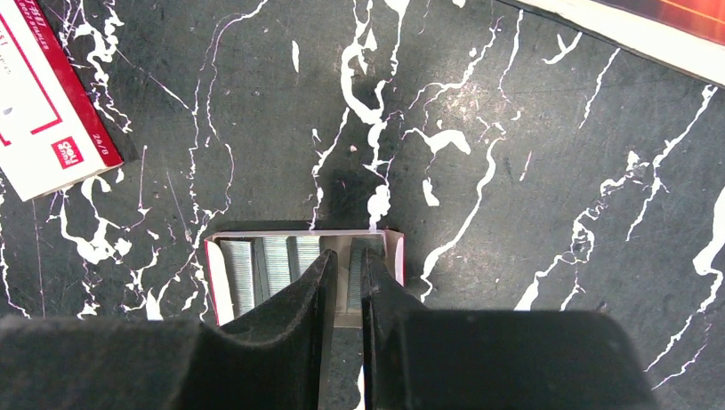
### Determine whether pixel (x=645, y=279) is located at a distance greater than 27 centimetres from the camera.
No.

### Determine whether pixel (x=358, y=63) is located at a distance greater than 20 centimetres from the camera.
No.

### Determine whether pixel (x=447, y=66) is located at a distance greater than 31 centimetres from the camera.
No.

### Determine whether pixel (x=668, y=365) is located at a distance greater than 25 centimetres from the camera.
No.

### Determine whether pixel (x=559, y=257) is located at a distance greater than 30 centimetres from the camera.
No.

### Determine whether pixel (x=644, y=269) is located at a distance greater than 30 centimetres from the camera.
No.

